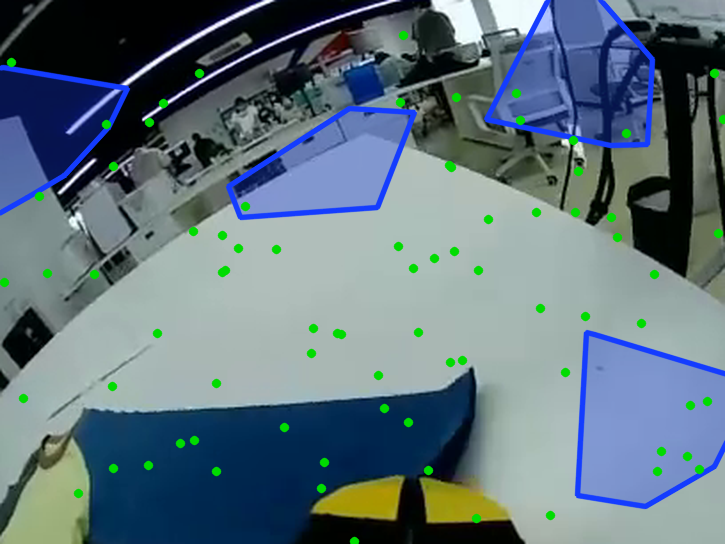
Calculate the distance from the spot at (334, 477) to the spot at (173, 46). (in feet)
17.3
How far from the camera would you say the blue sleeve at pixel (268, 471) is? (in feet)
0.6
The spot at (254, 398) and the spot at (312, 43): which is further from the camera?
spot at (312, 43)
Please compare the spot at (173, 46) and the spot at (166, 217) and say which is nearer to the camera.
spot at (166, 217)
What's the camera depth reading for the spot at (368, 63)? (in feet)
7.3
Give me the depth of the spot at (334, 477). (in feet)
0.6
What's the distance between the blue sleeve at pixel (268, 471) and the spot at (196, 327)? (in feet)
0.9
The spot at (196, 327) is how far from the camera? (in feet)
1.4
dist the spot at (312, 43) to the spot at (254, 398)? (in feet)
21.0
